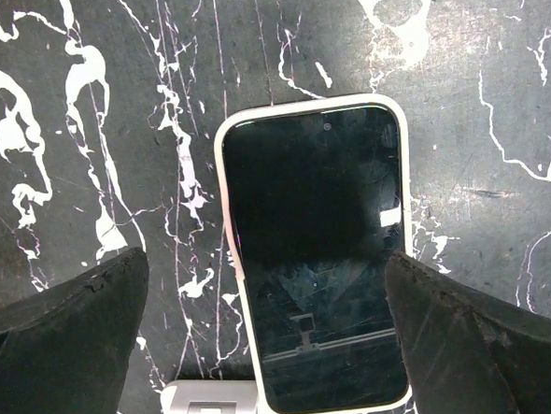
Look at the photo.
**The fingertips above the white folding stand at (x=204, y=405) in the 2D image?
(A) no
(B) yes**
B

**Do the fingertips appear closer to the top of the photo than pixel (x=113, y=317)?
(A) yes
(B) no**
A

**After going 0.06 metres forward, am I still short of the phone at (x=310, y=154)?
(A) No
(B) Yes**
A

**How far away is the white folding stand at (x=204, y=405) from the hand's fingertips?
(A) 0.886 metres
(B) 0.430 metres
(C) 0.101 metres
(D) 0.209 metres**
C

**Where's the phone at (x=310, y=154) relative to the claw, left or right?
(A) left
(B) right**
B

